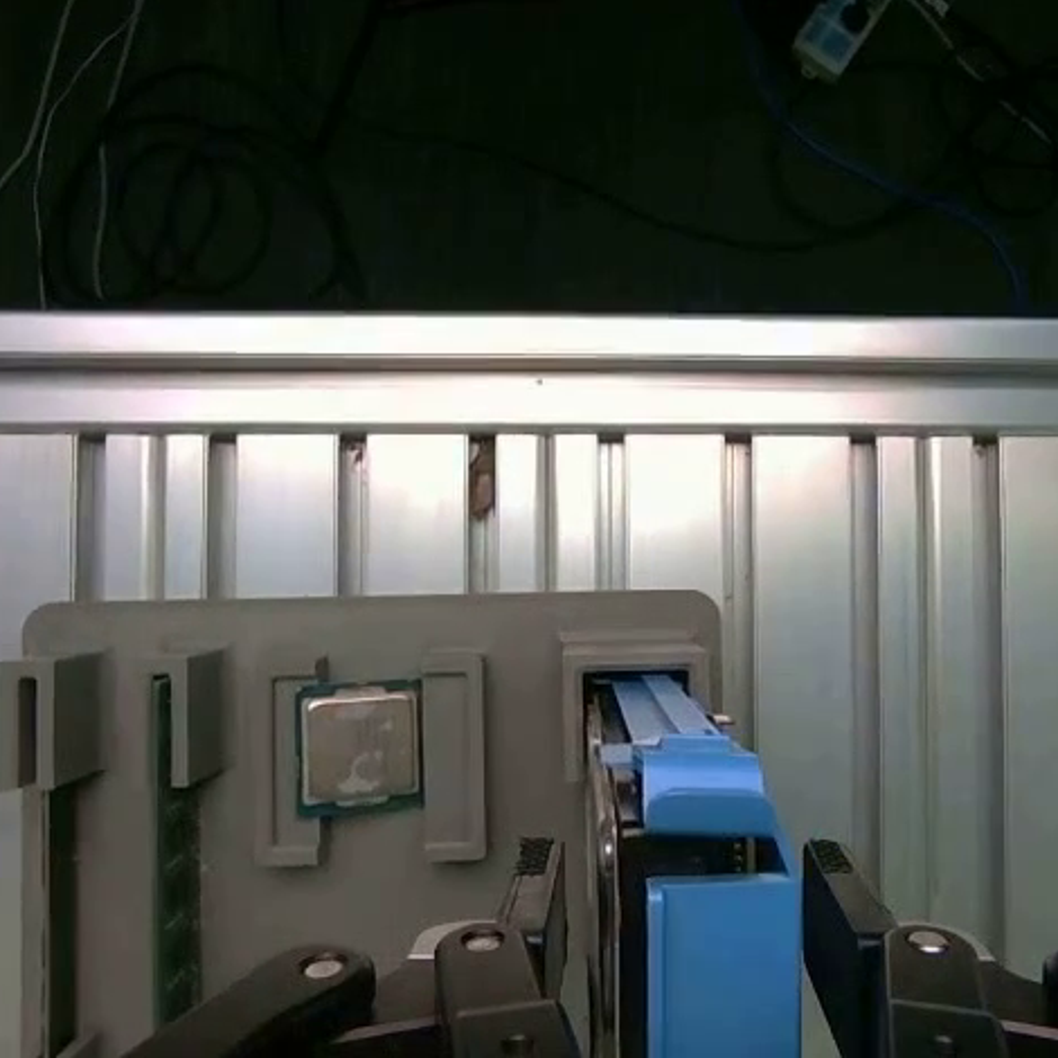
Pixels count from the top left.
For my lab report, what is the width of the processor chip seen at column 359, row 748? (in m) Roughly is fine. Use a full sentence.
The processor chip seen at column 359, row 748 is roughly 0.03 m across.
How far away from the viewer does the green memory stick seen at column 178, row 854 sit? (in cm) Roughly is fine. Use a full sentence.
The distance from the camera to the green memory stick seen at column 178, row 854 is 25 cm.
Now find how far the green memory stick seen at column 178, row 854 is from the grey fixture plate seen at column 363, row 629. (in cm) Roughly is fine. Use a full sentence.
The Euclidean distance from the grey fixture plate seen at column 363, row 629 to the green memory stick seen at column 178, row 854 measures 8 cm.
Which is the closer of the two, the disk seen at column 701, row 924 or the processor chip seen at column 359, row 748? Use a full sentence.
Between the disk seen at column 701, row 924 and the processor chip seen at column 359, row 748, the lens is nearest to the disk.
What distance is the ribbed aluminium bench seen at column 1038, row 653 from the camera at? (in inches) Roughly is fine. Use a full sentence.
From the lens, the ribbed aluminium bench seen at column 1038, row 653 is about 11 in away.
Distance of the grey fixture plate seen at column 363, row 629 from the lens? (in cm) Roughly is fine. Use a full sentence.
The z-distance from the camera to the grey fixture plate seen at column 363, row 629 is 26 cm.
